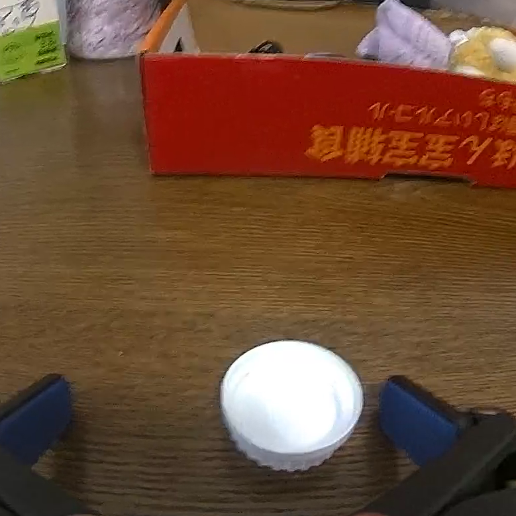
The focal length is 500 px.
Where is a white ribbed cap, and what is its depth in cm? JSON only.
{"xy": [291, 410], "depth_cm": 13.8}
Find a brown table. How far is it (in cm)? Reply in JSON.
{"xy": [31, 251], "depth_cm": 22.5}
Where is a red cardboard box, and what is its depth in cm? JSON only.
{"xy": [362, 132], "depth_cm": 25.4}
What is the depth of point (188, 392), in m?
0.165
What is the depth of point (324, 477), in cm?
13.9
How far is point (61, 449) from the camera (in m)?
0.145
